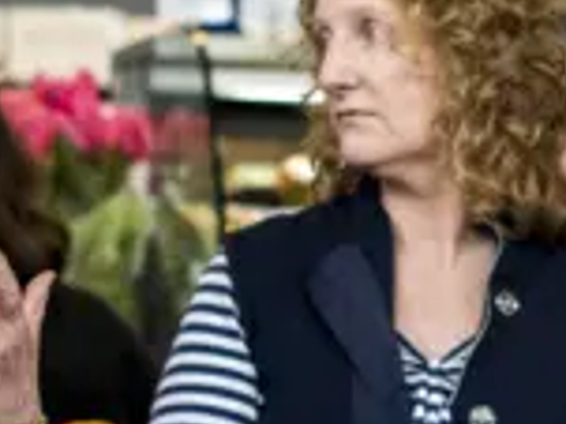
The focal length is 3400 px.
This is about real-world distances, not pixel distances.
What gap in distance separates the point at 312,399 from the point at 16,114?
8.81 ft

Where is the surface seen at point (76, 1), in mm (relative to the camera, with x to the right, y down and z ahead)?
(-554, -568, 9286)

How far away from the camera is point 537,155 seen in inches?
130

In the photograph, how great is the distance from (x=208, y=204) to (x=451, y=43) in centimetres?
273

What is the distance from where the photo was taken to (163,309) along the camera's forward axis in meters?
5.74

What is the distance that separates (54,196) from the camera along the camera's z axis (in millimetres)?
5847

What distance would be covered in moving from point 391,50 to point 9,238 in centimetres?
176

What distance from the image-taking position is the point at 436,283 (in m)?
3.25

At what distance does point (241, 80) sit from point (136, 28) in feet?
7.78

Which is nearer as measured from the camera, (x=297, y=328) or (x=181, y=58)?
(x=297, y=328)

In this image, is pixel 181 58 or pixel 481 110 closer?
pixel 481 110

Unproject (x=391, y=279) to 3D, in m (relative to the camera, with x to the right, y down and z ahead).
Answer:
(0.10, 0.06, 3.23)

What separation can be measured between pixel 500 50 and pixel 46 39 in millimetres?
5402

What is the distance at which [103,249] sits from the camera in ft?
18.7

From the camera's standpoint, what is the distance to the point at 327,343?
3.20 m

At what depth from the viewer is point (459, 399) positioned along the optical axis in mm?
3160

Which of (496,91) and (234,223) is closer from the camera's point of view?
(496,91)

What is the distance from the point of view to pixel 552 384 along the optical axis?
3175 millimetres

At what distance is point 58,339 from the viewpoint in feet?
15.3

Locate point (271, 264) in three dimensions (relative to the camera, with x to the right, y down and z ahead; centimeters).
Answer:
(-1, 5, 324)

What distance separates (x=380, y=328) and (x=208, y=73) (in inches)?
112
